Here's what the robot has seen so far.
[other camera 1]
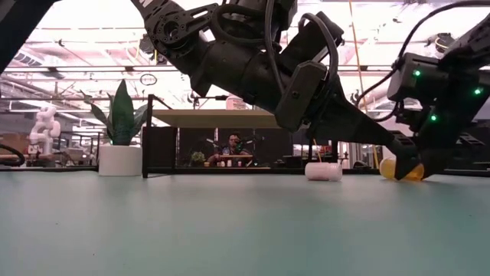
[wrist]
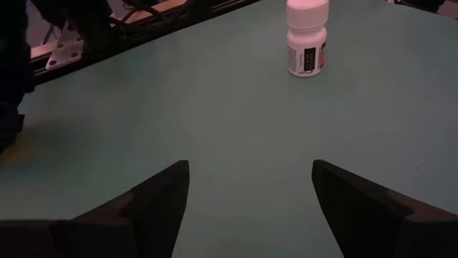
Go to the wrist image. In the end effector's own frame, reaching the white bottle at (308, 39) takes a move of 55 millimetres to the right, 61 millimetres up and 114 millimetres forward.
